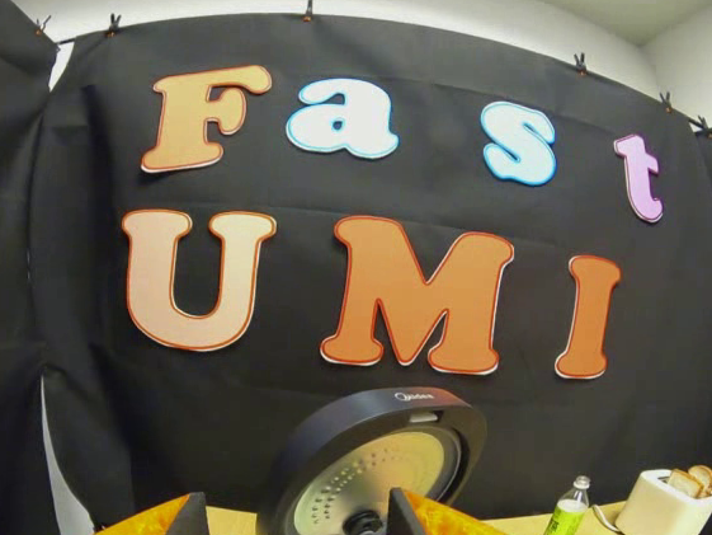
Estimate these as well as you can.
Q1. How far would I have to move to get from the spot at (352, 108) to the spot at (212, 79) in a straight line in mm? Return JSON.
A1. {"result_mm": 325}

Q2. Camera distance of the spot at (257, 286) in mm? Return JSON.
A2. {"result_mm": 746}

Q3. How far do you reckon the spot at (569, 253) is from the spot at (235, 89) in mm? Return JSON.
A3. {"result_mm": 802}

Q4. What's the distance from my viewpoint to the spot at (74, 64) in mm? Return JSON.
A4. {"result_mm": 771}

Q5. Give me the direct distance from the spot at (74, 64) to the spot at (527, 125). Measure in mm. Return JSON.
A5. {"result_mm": 1130}

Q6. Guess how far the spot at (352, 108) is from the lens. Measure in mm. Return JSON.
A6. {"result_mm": 793}

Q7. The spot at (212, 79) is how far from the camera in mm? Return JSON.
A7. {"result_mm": 792}

